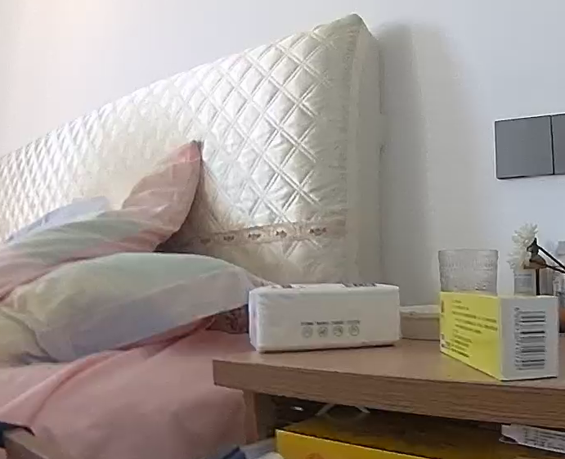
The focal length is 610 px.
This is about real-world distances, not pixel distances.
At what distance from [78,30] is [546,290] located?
5.006 feet

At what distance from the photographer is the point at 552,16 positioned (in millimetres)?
780

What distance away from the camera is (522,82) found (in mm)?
808

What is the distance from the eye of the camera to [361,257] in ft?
2.905

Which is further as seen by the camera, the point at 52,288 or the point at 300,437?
the point at 52,288

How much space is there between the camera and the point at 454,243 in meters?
0.869

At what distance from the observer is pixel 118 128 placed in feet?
4.189

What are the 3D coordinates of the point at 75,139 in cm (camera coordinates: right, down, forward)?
(-50.2, -22.2, 139.6)

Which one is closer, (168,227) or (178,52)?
(168,227)

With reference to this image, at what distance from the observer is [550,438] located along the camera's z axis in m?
0.377

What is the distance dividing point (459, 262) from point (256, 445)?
37.8 centimetres

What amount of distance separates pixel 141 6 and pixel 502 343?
1.380 metres

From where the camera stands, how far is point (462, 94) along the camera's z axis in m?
0.873

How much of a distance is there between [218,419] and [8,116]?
5.884 ft

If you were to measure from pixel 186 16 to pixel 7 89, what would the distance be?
1.095m

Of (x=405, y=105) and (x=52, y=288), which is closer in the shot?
(x=52, y=288)

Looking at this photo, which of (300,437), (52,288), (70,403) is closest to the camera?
(300,437)

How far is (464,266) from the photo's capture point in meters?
0.743

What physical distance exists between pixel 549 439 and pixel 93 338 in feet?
1.602

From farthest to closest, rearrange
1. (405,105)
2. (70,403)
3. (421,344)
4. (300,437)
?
(405,105) > (421,344) > (70,403) > (300,437)

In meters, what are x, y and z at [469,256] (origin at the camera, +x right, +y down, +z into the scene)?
(0.236, 0.032, 0.743)

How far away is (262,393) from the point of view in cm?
54.0

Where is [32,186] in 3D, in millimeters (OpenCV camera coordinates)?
(-667, -126, 1514)
